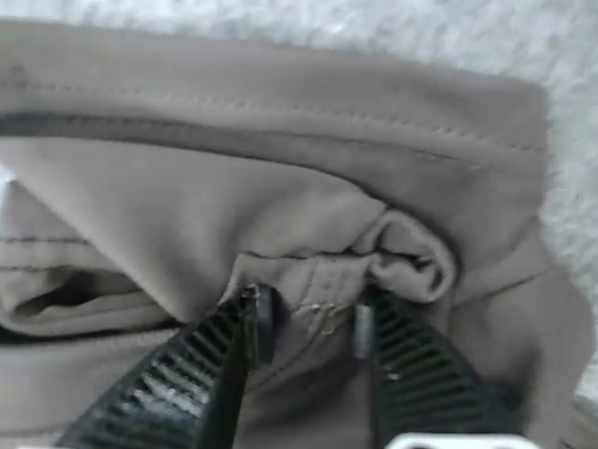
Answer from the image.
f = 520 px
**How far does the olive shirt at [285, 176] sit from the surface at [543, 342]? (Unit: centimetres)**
~6.2 cm

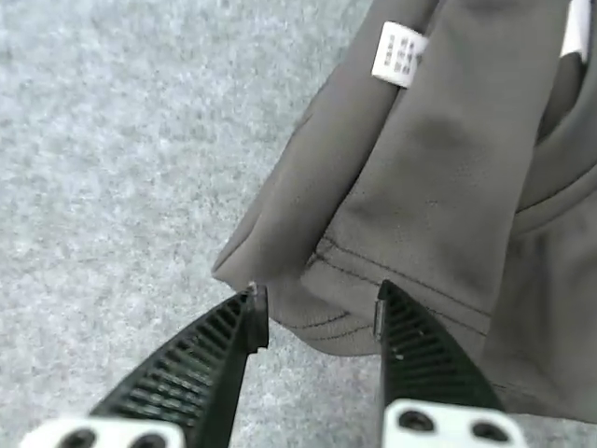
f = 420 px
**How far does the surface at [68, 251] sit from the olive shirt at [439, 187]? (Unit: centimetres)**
~12.8 cm

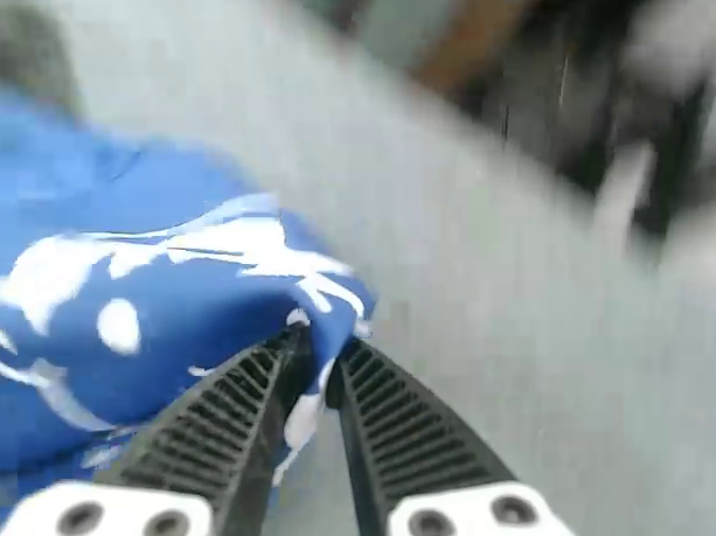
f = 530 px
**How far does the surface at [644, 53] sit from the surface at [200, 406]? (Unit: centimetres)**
~160.7 cm

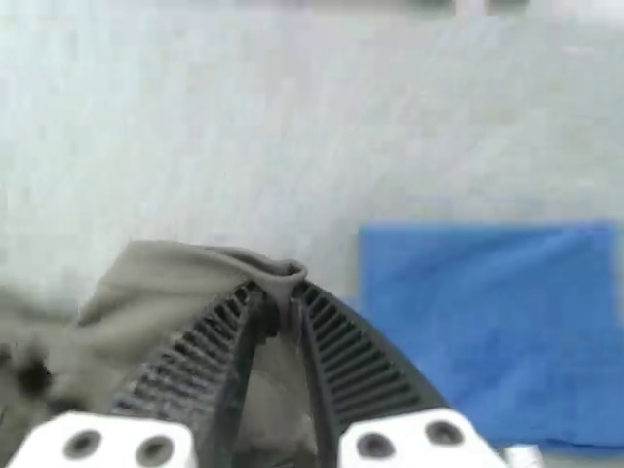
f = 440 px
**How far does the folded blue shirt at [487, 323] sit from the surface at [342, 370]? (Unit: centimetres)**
~22.2 cm

